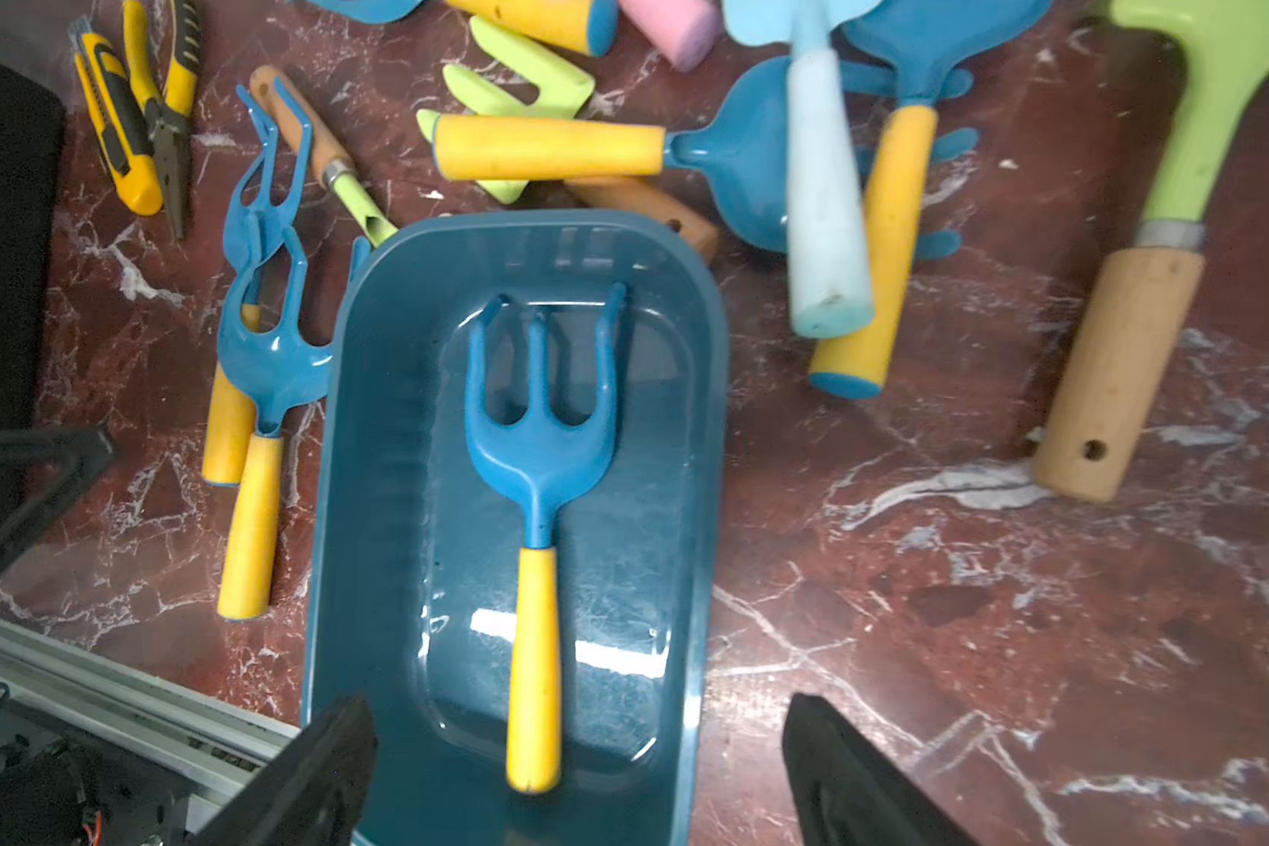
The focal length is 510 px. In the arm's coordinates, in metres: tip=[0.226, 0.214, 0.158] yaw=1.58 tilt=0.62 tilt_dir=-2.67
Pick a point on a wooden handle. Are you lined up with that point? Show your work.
Wooden handle: pixel (1148, 279)
Going straight down, the gripper lands at: (673, 581)
Error right in the image ≈ 0.159 m
Error up in the image ≈ 0.105 m
Image right, in the arm's axes = (cos(yaw), sin(yaw)) = (cos(1.58), sin(1.58)) = (-0.009, 1.000)
Image up, in the arm's axes = (-sin(yaw), cos(yaw)) = (-1.000, -0.009)
Move = error right · image right + error up · image up = 0.159 · (-0.009, 1.000) + 0.105 · (-1.000, -0.009) = (-0.106, 0.158) m
Target = tip + move = (0.226, 0.214) + (-0.106, 0.158) = (0.120, 0.372) m
Length of the move = √((-0.106)² + 0.158²) = 0.190 m
Lined up (within 0.02 m)? 0.190 ≥ 0.02, so no
